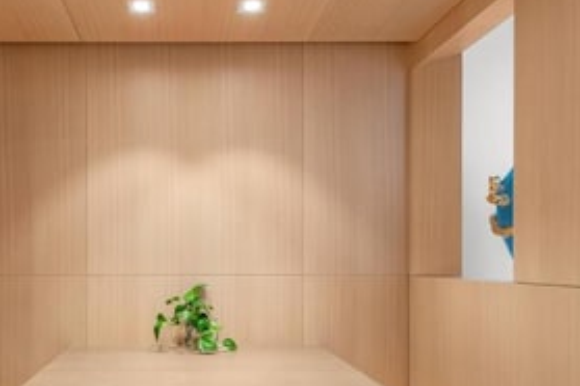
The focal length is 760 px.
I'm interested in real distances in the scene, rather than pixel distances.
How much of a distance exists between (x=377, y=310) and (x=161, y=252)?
1.18 metres

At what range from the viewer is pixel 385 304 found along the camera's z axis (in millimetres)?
4126

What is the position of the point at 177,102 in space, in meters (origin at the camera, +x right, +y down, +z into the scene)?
(-0.60, -0.47, 4.03)

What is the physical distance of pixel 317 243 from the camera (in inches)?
161

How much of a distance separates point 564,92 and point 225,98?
187cm

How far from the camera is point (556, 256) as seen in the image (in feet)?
8.76

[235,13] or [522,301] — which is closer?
[522,301]

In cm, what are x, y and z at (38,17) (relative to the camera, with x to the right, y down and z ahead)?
(-118, -82, 351)

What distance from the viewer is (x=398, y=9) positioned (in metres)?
3.64

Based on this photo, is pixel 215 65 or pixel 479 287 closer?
pixel 479 287

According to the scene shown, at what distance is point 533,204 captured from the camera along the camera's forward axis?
285 centimetres

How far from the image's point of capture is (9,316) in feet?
12.6

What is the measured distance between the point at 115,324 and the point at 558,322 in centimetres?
222

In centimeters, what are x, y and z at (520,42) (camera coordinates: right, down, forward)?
(83, -54, 299)

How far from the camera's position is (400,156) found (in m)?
4.18

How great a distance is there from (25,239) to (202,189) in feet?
3.19

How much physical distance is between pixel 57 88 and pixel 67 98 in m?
0.08

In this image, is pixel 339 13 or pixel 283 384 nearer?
pixel 283 384

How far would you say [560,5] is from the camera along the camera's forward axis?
2.71m

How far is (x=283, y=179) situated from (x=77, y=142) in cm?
110

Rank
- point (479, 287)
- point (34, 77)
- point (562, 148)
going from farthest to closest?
point (34, 77) → point (479, 287) → point (562, 148)

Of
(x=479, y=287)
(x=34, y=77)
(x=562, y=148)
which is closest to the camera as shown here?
(x=562, y=148)

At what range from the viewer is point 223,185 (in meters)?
4.03
